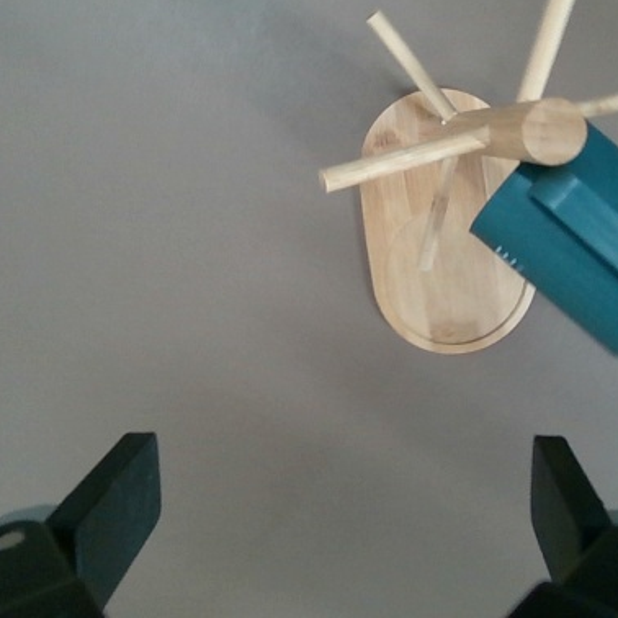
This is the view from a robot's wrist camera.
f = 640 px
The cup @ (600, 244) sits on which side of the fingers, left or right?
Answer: right
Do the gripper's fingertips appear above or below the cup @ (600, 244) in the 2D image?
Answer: below
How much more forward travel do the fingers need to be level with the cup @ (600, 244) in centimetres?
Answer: 9.6 centimeters
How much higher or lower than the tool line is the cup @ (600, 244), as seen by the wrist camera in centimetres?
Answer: up 4.9 centimeters
